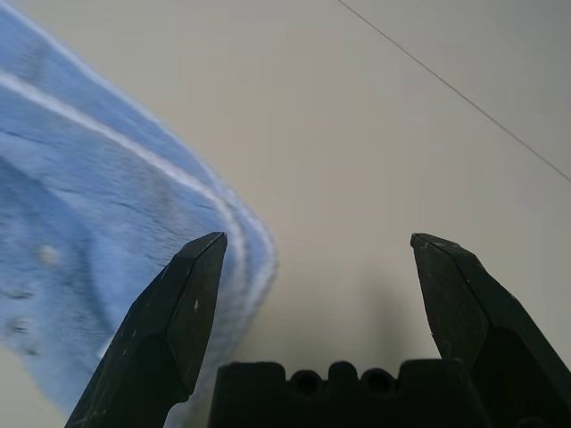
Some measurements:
<question>At what distance from the camera does pixel (516, 80) appear?</question>
<answer>Pixel (516, 80) is at a depth of 41.2 cm.</answer>
<question>Between pixel (248, 141) and pixel (92, 267), what's the distance?</question>
<answer>Pixel (248, 141) and pixel (92, 267) are 11.6 cm apart.</answer>
<question>Does pixel (92, 267) appear closer to the camera than pixel (485, 110) in this picture? Reply YES or NO.</question>
<answer>YES</answer>
<question>depth of pixel (285, 275)</question>
<answer>Pixel (285, 275) lies at roughly 18.7 cm from the camera.</answer>
